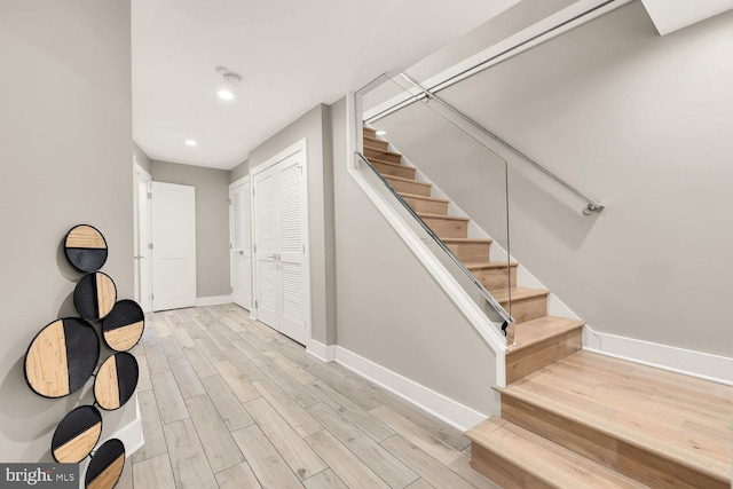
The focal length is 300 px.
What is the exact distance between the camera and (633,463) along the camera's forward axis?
1222 millimetres

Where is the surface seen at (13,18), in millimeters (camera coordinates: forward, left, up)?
(1142, 1362, 870)

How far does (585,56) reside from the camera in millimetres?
2174

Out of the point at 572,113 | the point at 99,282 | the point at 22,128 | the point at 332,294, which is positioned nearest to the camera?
the point at 22,128

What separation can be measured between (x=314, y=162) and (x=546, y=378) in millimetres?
2666

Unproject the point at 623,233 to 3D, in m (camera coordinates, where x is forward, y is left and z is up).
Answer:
(2.05, -1.78, 0.08)

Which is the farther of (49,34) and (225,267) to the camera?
(225,267)

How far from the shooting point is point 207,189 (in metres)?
5.62

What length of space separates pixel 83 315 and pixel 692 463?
8.24 ft

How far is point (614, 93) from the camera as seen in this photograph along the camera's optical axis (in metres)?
2.06

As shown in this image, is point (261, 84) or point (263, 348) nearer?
point (261, 84)

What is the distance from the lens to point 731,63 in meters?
1.67

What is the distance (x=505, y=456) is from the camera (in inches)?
53.5

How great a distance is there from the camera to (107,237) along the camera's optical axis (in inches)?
60.0

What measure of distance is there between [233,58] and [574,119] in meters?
2.65

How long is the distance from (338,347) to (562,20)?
3298 mm

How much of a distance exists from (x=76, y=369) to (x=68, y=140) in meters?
1.00

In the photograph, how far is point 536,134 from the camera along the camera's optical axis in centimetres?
245

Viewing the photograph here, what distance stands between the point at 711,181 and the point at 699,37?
2.84ft

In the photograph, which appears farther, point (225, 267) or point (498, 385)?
point (225, 267)

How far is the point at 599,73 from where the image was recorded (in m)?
2.11

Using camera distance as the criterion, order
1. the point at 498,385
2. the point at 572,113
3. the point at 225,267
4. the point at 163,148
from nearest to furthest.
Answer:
the point at 498,385 → the point at 572,113 → the point at 163,148 → the point at 225,267

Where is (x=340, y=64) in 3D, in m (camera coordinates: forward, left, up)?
(2.37, 0.21, 1.44)
